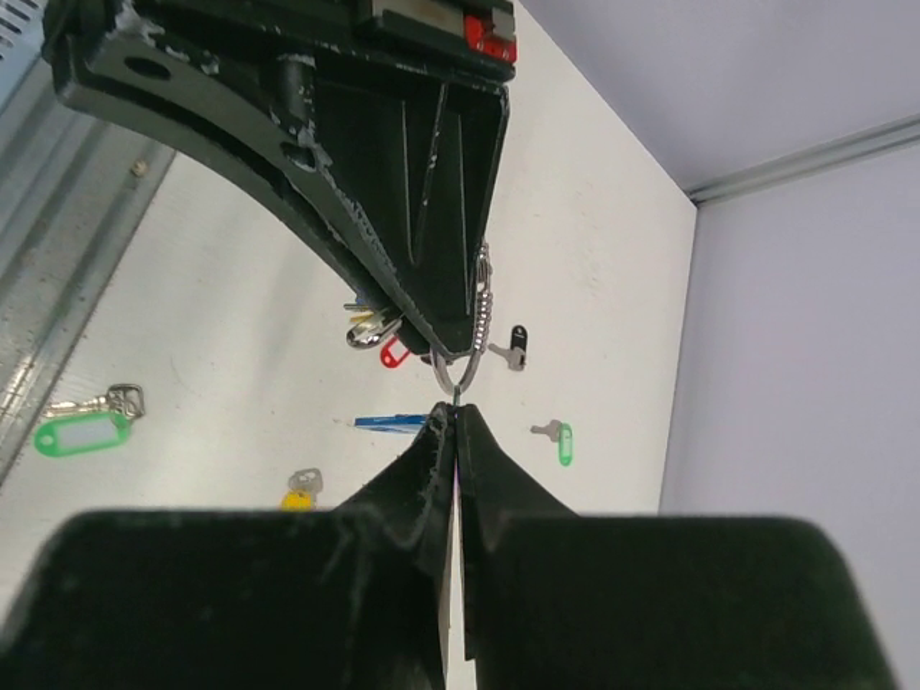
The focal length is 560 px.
Query: If I put my fingers on the left side of the red tag located at [388, 355], from the camera's view, are they between the red tag located at [388, 355] and the green key tag located at [78, 434]?
Result: Yes.
Query: With focus locked on the green key tag located at [78, 434], does the red tag located at [388, 355] sit behind the focus or in front of the focus?
Result: Behind the focus.
Query: Which direction, right or left in the image, do you nudge the red tag located at [388, 355] to move it nearer the green key tag located at [78, 434]?
Result: Left.
Query: Raising the minimum range of a depth filter until one of the red tag located at [388, 355] or the green key tag located at [78, 434] is dropped, which goes first?
Result: The green key tag.
